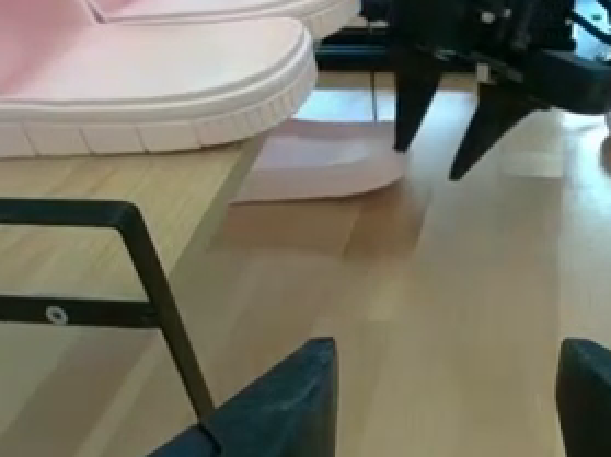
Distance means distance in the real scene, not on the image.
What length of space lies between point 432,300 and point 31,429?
23.4 cm

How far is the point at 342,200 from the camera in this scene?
0.535 meters

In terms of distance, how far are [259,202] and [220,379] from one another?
180mm

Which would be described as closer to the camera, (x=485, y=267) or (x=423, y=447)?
(x=423, y=447)

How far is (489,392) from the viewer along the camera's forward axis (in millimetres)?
360

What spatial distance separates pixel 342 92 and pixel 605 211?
11.83 inches

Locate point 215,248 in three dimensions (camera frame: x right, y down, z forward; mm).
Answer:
(-61, 14, 503)

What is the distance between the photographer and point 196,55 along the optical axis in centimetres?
32.0

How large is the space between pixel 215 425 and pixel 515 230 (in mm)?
427

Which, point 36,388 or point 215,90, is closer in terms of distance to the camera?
point 215,90

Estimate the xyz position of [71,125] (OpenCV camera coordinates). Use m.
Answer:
(-0.094, -0.042, 0.300)

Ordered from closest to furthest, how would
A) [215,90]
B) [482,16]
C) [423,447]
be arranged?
1. [215,90]
2. [423,447]
3. [482,16]

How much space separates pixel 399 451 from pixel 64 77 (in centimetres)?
22.9

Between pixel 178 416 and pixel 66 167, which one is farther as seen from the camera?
pixel 178 416

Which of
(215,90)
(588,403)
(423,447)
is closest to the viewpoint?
(588,403)

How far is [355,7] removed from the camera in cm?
36.9

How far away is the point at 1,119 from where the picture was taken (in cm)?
30.3

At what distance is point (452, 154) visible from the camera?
0.571 meters

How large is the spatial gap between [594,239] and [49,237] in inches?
13.68

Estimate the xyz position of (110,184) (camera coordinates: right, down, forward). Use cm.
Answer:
(-7.5, -1.7, 28.6)

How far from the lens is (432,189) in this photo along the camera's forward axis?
20.87 inches

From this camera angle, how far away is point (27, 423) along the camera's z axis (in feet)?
1.279

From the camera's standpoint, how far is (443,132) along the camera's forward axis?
0.605 meters
